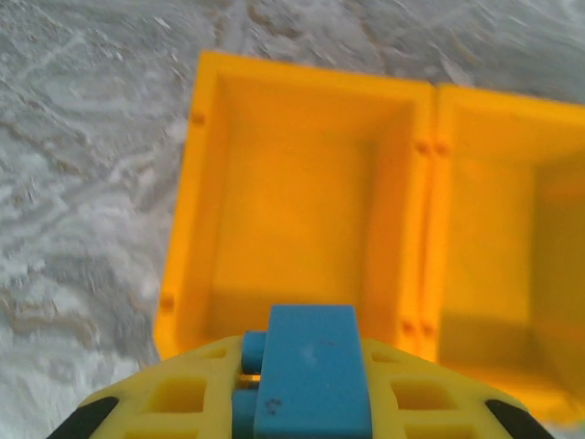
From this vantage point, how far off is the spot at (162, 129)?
0.260 m
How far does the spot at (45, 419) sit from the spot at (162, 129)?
0.201 m
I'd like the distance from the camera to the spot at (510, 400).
0.062 m
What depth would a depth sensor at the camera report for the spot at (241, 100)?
0.211 m
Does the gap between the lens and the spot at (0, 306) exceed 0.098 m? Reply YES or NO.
YES
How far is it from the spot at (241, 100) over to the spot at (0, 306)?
0.204 m
